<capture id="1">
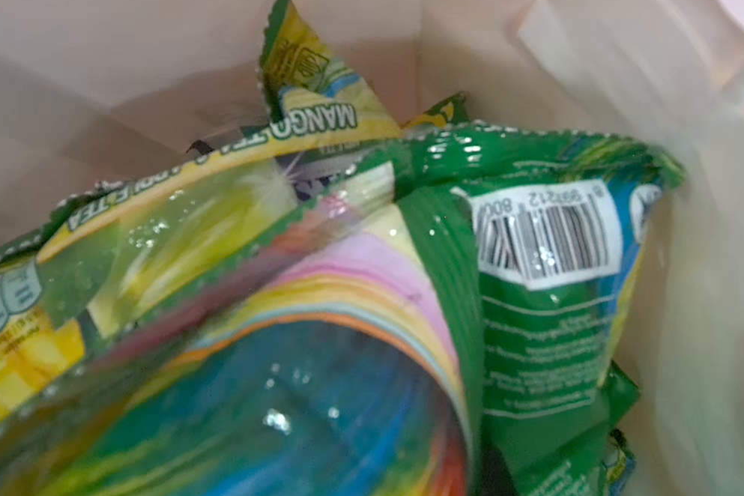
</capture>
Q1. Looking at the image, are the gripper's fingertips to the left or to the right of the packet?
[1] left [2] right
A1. [2]

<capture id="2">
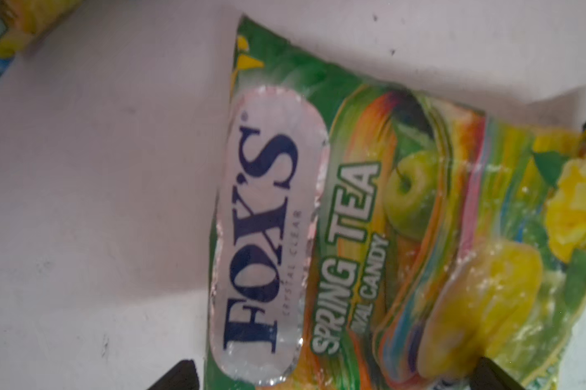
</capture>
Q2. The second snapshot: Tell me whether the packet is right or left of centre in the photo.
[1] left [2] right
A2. [2]

